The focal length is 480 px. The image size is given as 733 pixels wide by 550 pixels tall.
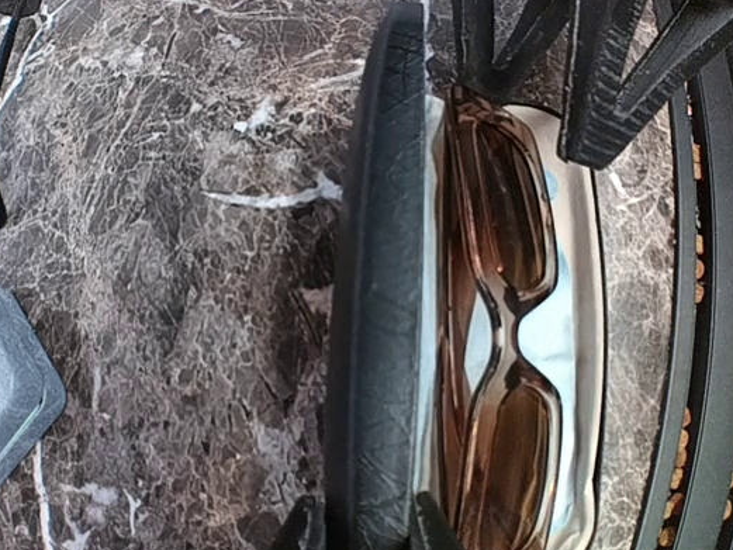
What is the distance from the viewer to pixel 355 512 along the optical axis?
0.237 ft

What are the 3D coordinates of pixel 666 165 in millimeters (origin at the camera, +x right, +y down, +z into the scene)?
(121, -43, 166)

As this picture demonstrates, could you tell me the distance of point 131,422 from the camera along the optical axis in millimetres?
159

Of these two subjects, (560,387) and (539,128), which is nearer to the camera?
(560,387)

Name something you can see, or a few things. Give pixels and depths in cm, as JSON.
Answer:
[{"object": "brownish thick-framed sunglasses", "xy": [500, 341], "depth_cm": 13.0}]

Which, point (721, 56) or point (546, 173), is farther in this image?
point (721, 56)

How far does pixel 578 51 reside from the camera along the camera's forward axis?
0.092m

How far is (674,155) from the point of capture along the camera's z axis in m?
0.168

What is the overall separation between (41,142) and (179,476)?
168 mm

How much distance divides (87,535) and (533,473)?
165 millimetres

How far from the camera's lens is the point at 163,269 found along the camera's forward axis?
0.171 metres

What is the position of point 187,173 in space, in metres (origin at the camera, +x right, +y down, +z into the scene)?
(-0.071, -0.040, 0.180)

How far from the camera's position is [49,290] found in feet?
0.567

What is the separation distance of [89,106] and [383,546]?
0.220m

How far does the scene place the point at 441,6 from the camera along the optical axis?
190 mm

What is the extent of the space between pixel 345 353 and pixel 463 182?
0.077 m

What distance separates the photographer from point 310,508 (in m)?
0.081

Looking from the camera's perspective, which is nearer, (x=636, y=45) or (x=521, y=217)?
(x=521, y=217)
